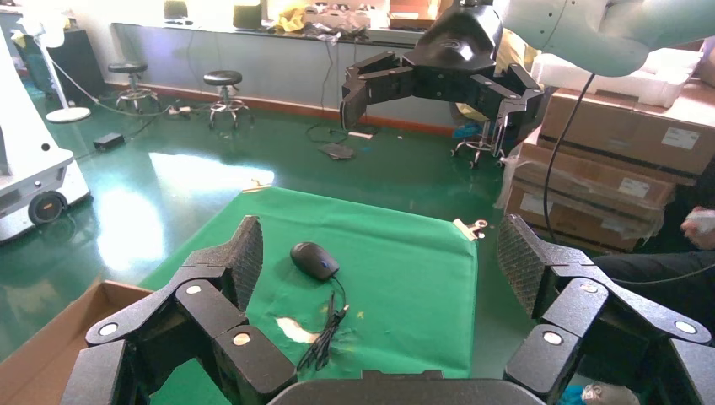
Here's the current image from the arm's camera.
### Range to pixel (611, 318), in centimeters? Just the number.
9.9

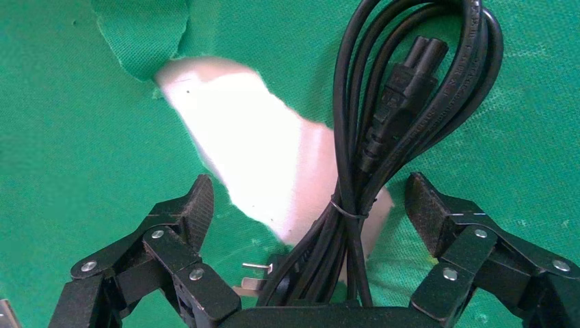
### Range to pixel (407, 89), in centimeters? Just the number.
13.1

